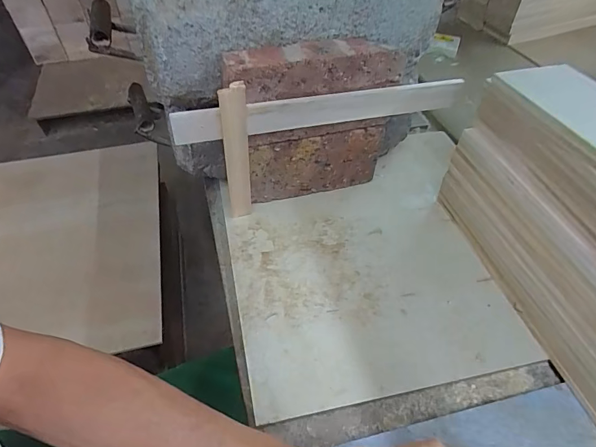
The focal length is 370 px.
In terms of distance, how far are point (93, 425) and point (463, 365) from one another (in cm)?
34.2

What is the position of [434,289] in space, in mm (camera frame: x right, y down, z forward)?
(159, 78, 445)

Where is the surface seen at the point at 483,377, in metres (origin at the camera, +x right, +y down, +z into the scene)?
(0.187, 0.156, 0.385)

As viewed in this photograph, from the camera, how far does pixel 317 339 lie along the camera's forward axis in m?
0.40

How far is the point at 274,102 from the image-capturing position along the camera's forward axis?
40.8cm

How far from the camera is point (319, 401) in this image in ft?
1.16

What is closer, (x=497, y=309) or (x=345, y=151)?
(x=497, y=309)

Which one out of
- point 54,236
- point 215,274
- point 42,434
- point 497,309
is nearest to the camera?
point 42,434

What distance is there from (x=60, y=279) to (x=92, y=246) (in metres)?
0.10

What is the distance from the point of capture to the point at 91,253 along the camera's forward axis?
75.3 cm

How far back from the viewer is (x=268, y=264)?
46.1 cm

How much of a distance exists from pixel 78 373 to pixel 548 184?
44.6cm

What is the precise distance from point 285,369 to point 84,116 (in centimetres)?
192.6

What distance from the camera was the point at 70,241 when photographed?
78.8 centimetres

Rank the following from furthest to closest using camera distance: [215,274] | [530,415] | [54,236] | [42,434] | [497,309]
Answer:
[215,274]
[54,236]
[497,309]
[530,415]
[42,434]

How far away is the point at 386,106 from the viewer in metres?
0.46

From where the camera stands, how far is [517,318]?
1.388 feet

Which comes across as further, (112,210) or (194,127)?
(112,210)

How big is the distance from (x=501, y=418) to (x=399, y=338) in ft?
0.36

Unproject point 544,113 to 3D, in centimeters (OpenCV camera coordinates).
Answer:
(22.5, -10.1, 35.1)

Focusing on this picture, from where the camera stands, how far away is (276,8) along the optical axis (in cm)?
38.0

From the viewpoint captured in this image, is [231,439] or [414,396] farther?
[414,396]

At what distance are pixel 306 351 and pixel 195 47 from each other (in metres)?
0.34
